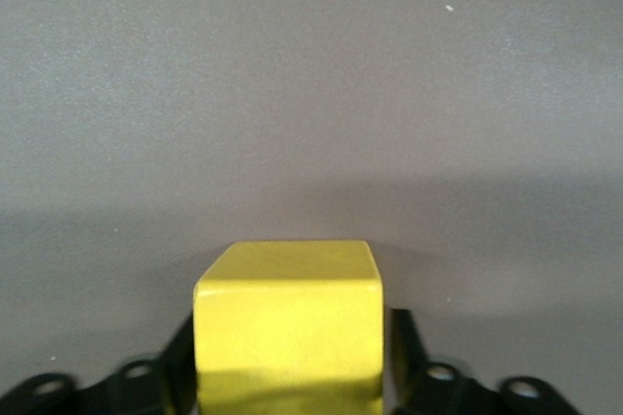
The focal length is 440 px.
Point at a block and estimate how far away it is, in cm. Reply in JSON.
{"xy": [288, 311], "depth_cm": 11.5}
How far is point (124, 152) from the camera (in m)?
0.155
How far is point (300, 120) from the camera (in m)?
0.156
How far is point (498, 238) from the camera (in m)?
0.161
